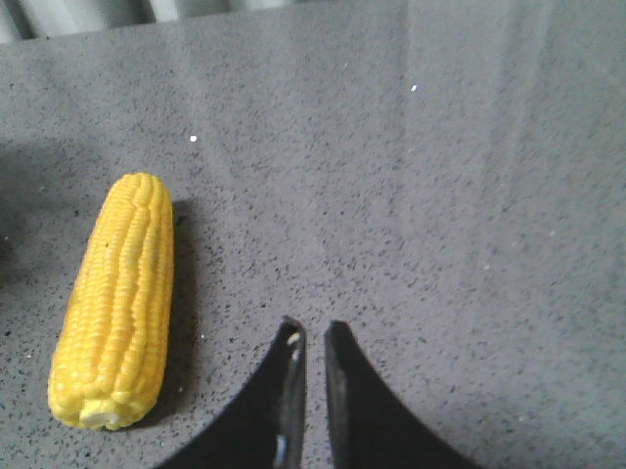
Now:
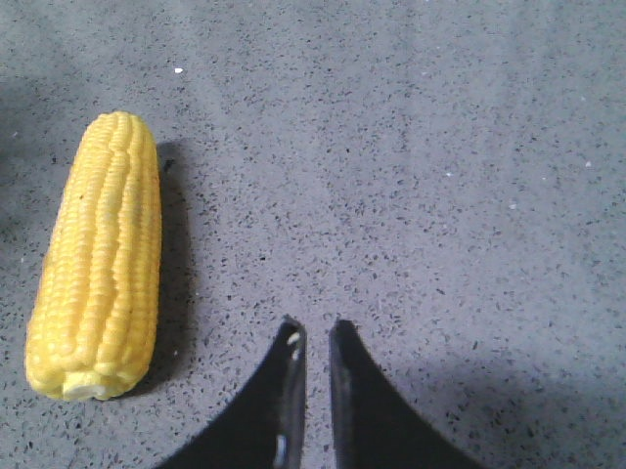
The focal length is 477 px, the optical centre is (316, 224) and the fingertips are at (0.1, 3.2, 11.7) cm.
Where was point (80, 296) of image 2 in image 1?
[103, 330]
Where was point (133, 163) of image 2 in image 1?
[153, 217]
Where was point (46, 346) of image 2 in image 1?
[70, 374]
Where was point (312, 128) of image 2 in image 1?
[311, 193]
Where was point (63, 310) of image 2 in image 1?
[87, 342]
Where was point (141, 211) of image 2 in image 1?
[158, 259]
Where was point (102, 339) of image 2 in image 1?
[120, 370]
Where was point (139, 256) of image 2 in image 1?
[154, 298]
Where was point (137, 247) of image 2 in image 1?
[153, 290]
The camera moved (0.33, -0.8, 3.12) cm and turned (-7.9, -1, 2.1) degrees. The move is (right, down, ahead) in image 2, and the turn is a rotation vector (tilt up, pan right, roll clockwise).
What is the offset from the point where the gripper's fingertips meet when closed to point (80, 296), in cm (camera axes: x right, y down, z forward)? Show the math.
In image 1: (103, 330)
Lens distortion: small
Corrected for the turn = (103, 330) rotated by (7.9, 1, -2.1) degrees = (120, 269)
Disparity in x = 120 - 80 = 40 px
Pixels from centre = 120 - 316 = -196 px
Depth = (focal length × move right - pixels from centre × move ahead) / disparity = (477 × 0.33 - (-196) × 3.12) / 40 = (157.41 - (-611.52)) / 40 = 768.93 / 40 = 19.2 cm
Right of the camera = (x - centre x) × depth / focal length = (80 - 316) × 19.2 / 477 = -9.5 cm
Down from the camera = (y - centre y) × depth / focal length = (296 - 224) × 19.2 / 477 = 2.9 cm
Offset = (right, down, depth) - fingertips = (-9.5, 2.9, 19.2) - (0.1, 3.2, 11.7) = (-9.6, -0.3, 7.5) cm
Between the fingers? no
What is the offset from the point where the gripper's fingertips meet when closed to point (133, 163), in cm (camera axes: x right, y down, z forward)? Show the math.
In image 1: (153, 217)
Lens distortion: small
Corrected for the turn = (153, 217) rotated by (7.9, 1, -2.1) degrees = (159, 157)
Disparity in x = 159 - 133 = 26 px
Pixels from centre = 159 - 316 = -157 px
Depth = (focal length × move right - pixels from centre × move ahead) / disparity = (477 × 0.33 - (-157) × 3.12) / 26 = (157.41 - (-489.84)) / 26 = 647.25 / 26 = 24.9 cm
Right of the camera = (x - centre x) × depth / focal length = (133 - 316) × 24.9 / 477 = -9.6 cm
Down from the camera = (y - centre y) × depth / focal length = (163 - 224) × 24.9 / 477 = -3.2 cm
Offset = (right, down, depth) - fingertips = (-9.6, -3.2, 24.9) - (0.1, 3.2, 11.7) = (-9.7, -6.4, 13.2) cm
Between the fingers? no
